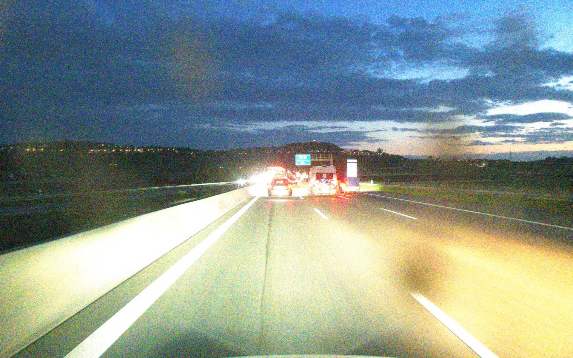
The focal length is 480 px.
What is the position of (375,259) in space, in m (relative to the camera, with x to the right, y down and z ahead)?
(1.60, 1.51, 9.13)

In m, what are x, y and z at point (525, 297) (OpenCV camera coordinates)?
(3.06, 1.51, 6.28)

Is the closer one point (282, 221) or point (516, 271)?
point (516, 271)

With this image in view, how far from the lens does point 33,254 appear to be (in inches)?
191

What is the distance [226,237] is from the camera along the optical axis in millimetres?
12360

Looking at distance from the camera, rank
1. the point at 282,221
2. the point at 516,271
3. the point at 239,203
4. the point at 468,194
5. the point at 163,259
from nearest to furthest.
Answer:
the point at 516,271 → the point at 163,259 → the point at 282,221 → the point at 239,203 → the point at 468,194

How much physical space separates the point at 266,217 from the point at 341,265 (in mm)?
10124

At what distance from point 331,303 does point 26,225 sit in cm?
543

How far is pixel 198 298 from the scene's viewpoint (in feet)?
19.9

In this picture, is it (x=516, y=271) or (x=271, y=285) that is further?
(x=516, y=271)

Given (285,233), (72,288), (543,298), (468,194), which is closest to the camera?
(72,288)

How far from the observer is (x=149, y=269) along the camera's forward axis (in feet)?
26.1

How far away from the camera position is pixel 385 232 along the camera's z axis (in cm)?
1371

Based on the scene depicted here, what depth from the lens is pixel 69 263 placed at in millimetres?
5627

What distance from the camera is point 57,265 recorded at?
5.32 metres

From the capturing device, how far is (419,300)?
19.9ft

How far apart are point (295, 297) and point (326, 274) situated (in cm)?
155

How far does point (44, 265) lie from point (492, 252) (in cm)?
843

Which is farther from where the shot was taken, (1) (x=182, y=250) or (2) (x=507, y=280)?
(1) (x=182, y=250)

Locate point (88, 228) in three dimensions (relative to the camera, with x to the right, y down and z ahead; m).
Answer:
(-3.10, 0.76, 7.36)

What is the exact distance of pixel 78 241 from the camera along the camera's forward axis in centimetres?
596

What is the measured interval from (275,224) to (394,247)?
18.9 feet

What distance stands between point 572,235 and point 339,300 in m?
9.66
